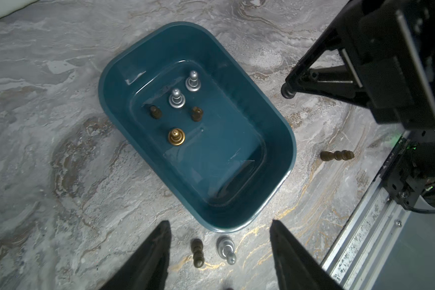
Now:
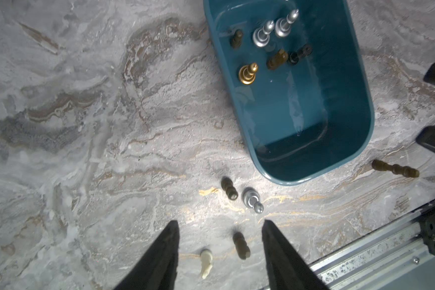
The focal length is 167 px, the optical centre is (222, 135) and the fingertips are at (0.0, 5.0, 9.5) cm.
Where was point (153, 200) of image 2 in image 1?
out of view
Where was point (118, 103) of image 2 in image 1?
[58, 222]
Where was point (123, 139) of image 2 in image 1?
[73, 256]
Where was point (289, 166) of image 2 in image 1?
[247, 198]
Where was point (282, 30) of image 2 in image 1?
[193, 87]
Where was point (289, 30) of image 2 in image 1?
[198, 85]
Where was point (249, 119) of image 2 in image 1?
[195, 174]
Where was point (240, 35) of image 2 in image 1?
[155, 109]
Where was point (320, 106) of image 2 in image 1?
[253, 132]
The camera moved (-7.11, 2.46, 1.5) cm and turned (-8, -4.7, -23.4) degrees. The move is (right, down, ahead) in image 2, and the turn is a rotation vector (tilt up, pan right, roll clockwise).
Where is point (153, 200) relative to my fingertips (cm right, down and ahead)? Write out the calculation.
Match in image 1: out of view, so can't triangulate
Depth ≈ 22.8 cm
Right of the camera ≈ -9.4 cm
Down from the camera ≈ 8.3 cm
Offset = (right, down, depth) - fingertips = (-9.4, 8.3, 22.8) - (0.0, 5.0, 9.5) = (-9.4, 3.3, 13.3) cm
Between the fingers? no
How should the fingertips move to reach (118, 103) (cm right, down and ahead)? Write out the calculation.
Match in image 1: (58, 222)
Lens distortion: small
Without the rotation = (58, 222) rotated by (8, 4.7, 23.4) degrees = (73, 129)
Shift in x = 73 - 118 = -45 px
Pixels from centre = 73 - 222 = -149 px
Depth = (focal length · move right - pixels from centre · move ahead) / shift = (167 · (-7.11) - (-149) · 1.5) / (-45) = (-1187.37 - (-223.5)) / (-45) = -963.87 / (-45) = 21.4 cm
Right of the camera ≈ -13.2 cm
Down from the camera ≈ -3.9 cm
Offset = (right, down, depth) - fingertips = (-13.2, -3.9, 21.4) - (0.0, 5.0, 9.5) = (-13.2, -8.9, 11.9) cm
Between the fingers? no
